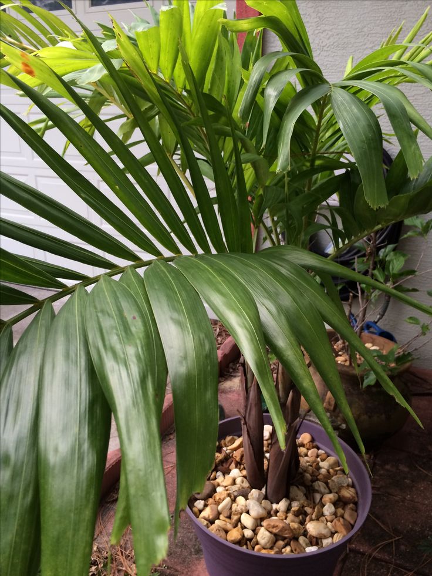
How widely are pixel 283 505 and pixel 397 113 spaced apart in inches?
32.1

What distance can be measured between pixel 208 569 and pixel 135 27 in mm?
1117

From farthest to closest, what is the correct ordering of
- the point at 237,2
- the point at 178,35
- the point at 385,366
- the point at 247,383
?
the point at 237,2 > the point at 385,366 > the point at 247,383 > the point at 178,35

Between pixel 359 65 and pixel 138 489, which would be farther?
pixel 359 65

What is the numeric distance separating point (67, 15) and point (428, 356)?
2560 mm

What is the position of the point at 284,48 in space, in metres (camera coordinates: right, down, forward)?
(0.14, -0.48, 0.88)

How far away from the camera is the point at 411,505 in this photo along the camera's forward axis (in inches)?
49.5

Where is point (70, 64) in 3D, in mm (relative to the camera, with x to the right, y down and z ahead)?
(-236, -364, 718)

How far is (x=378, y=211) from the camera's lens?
2.45 ft

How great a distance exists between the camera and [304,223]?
93 cm

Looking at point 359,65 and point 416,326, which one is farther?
point 416,326

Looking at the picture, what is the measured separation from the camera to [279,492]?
0.97m

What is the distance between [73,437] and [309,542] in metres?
0.75

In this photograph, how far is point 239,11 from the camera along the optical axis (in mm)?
1798

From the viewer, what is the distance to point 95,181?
8.17 feet

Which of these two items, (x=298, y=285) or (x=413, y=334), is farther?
(x=413, y=334)

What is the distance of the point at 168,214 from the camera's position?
607 millimetres

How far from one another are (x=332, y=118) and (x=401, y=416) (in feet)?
3.19

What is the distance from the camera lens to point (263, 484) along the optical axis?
1.01m

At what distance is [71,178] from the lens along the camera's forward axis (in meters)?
0.55

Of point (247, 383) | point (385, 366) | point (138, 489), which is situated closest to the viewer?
point (138, 489)

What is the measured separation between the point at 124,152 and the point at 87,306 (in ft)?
0.76

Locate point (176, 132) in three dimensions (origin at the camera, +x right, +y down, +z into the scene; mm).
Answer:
(-61, -242, 688)
